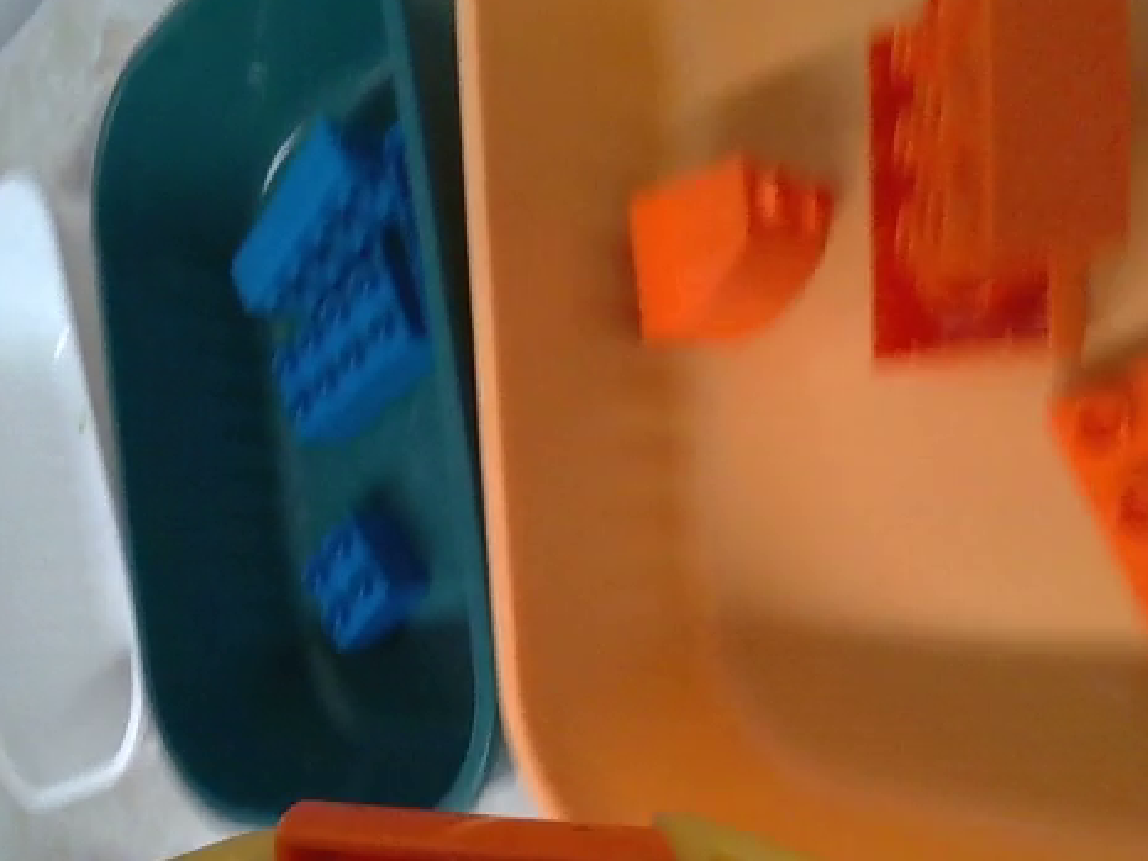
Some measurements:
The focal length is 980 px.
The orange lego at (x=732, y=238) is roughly 4 centimetres across.
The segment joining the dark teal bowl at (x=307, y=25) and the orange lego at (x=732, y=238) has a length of 16 centimetres.
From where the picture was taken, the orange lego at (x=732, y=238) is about 20 centimetres away.
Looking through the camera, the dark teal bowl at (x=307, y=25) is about 29 centimetres away.
